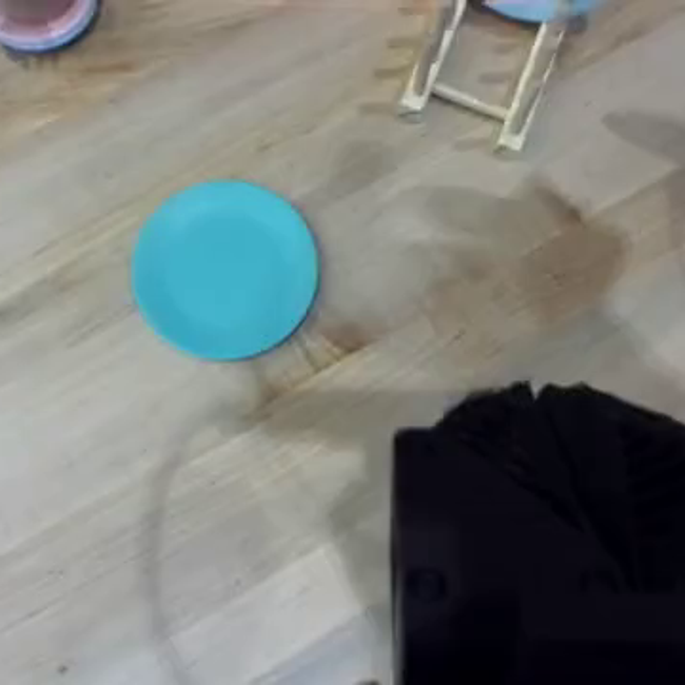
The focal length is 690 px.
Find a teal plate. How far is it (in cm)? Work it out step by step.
Pixel: (225, 271)
Endpoints: (132, 270), (320, 270)
Span in pixels = 320 - 132 = 188 px
Real span ≈ 11.7 cm
Depth = focal length × real span / span in pixels = 690 × 11.7 / 188 = 42.9 cm
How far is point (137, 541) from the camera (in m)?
0.413
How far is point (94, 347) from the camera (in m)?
0.429
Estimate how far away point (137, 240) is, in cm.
43.8
